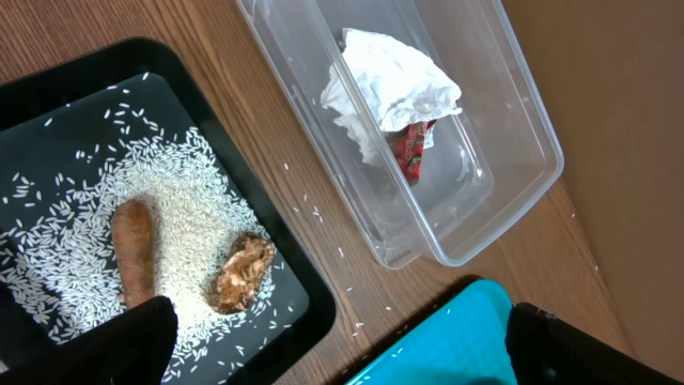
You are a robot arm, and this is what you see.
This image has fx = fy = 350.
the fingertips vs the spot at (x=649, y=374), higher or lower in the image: higher
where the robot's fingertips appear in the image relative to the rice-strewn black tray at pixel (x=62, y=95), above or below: below
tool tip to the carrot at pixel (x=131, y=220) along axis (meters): 0.140
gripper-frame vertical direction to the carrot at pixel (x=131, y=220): down
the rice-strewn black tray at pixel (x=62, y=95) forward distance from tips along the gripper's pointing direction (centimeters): 17.9
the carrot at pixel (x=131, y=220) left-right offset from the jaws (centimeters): 14.9 to the left
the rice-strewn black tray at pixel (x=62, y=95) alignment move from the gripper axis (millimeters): 200 to the left, 27 up
